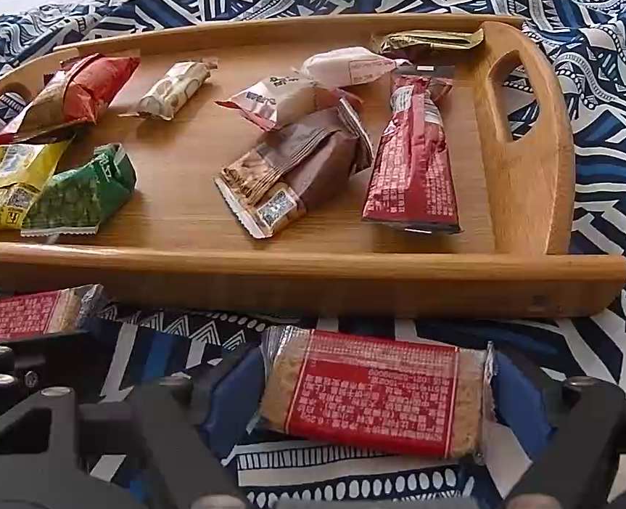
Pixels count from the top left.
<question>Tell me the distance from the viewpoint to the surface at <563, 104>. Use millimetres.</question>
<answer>Its depth is about 209 mm.</answer>
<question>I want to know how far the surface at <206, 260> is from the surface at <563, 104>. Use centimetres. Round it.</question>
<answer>Roughly 16 cm in a straight line.</answer>
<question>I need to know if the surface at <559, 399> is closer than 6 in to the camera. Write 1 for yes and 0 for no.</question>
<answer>1</answer>
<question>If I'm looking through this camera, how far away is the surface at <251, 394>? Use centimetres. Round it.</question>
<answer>12 cm from the camera.</answer>
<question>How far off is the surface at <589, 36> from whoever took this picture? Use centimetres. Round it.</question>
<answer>29 cm from the camera.</answer>
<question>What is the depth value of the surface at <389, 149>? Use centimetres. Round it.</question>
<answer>Estimated at 22 cm.</answer>
